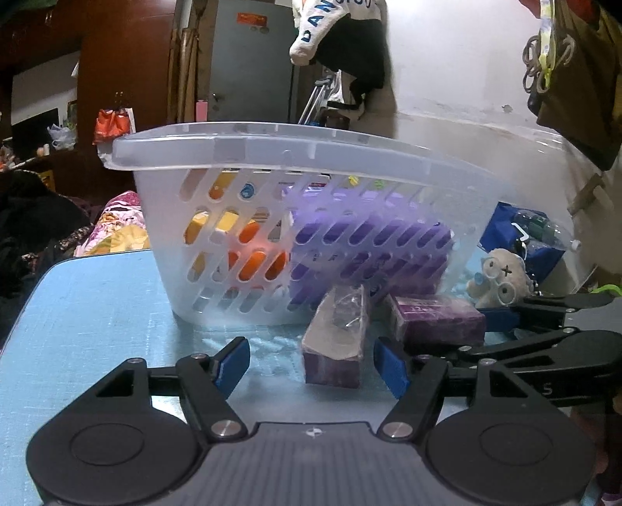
the surface at 287,106 minus the blue table seen at 97,311 depth: 84 in
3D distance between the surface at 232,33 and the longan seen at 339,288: not in frame
beige plush toy pixel: 502,280
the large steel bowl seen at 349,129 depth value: no large steel bowl in view
camera depth of the translucent white basket seen at 272,156: 5 in
